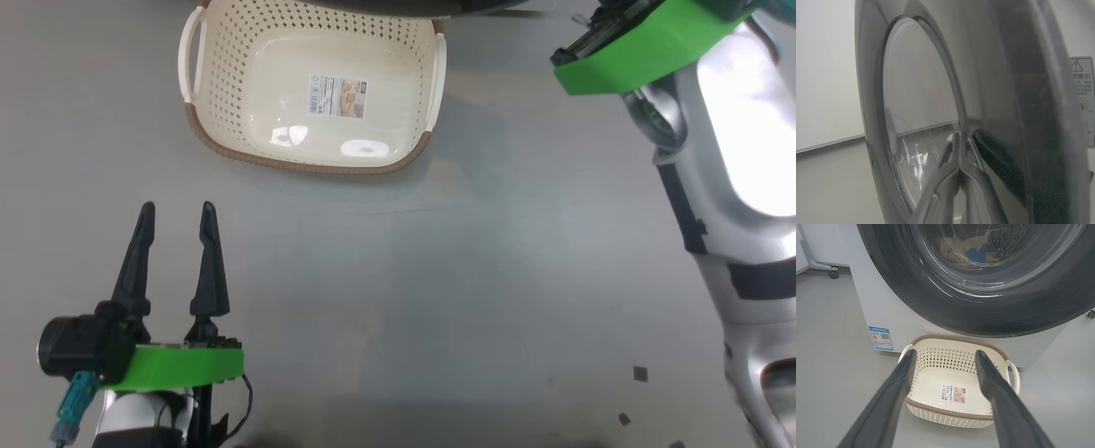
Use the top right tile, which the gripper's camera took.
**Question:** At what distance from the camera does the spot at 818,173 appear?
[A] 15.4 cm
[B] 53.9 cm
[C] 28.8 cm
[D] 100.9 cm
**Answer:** D

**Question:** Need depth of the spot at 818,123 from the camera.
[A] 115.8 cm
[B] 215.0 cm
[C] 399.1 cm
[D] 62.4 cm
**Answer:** A

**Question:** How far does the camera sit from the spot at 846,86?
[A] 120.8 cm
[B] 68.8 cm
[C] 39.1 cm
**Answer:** A

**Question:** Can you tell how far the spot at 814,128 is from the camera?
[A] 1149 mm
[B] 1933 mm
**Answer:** A

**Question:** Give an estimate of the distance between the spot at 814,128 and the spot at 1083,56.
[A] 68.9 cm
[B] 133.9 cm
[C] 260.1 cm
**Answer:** B

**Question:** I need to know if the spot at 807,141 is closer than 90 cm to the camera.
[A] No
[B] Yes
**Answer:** A

